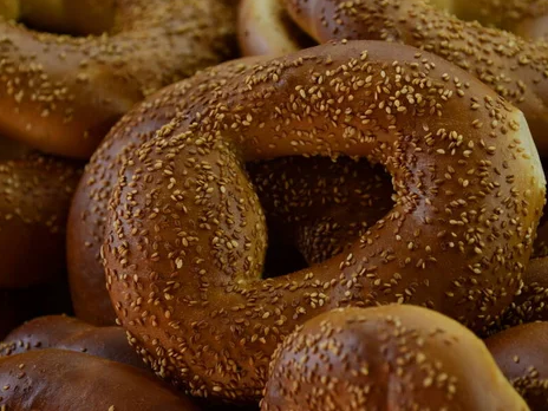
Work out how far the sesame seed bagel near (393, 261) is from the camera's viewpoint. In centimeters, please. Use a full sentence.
The depth of the sesame seed bagel near (393, 261) is 37.3 centimeters.

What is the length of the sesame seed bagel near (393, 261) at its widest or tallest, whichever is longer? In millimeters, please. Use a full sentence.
Tip to tip, the sesame seed bagel near (393, 261) measures about 140 millimeters.

